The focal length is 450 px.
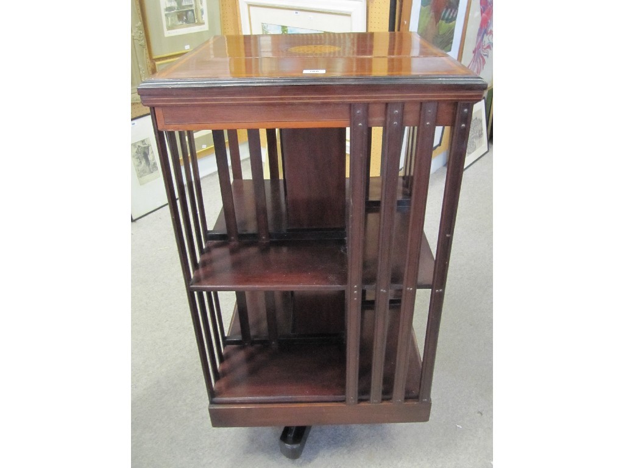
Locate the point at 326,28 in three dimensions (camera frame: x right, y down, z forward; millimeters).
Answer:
(74, -1065, 2346)

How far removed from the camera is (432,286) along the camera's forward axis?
1025mm

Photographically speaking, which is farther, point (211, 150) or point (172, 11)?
point (211, 150)

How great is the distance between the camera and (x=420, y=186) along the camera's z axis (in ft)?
3.01

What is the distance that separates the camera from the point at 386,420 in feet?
4.01

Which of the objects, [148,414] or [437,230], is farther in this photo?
[437,230]

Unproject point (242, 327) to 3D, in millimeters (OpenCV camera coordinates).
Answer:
(-204, 277, 1335)

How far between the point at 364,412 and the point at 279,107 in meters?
0.82

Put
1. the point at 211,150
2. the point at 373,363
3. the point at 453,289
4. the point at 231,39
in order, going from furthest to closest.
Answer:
the point at 211,150
the point at 453,289
the point at 231,39
the point at 373,363

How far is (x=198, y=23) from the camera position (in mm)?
2686

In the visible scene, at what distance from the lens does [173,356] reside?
1687 millimetres

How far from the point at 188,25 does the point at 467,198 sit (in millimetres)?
1935

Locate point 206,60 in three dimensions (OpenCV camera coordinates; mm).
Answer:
(-239, -393, 1024)

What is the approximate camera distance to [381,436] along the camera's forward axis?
4.62 feet

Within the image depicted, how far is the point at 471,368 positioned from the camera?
1631 mm

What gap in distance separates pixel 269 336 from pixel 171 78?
0.77 m

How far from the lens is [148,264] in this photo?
2174 millimetres

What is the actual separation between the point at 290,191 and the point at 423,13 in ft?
5.06

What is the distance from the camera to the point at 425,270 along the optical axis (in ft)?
3.54

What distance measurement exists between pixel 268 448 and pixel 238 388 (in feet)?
0.95

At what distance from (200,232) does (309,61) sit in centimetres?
52

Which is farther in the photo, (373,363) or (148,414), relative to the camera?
(148,414)

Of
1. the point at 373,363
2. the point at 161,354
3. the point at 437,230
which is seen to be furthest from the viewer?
the point at 437,230
